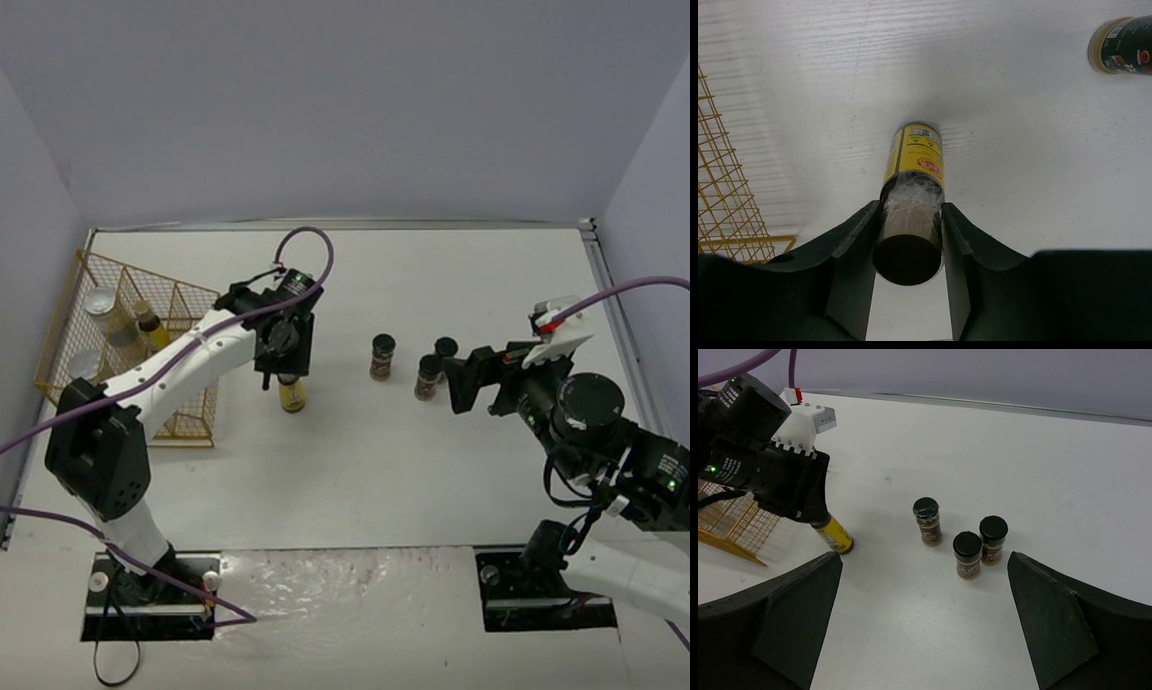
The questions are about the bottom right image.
Query: For a two-finger grasp, how wide is the jars @ <928, 522>, in millimeters? A rough figure will do. Don't use digits.
Result: thirty-six millimetres
Query: Estimate how far the jars @ <928, 522> lies from the yellow bottle @ <834, 535> in the physical scene. Give it in millimeters. A rough figure will do. Don't use digits.
Result: one hundred sixty-seven millimetres
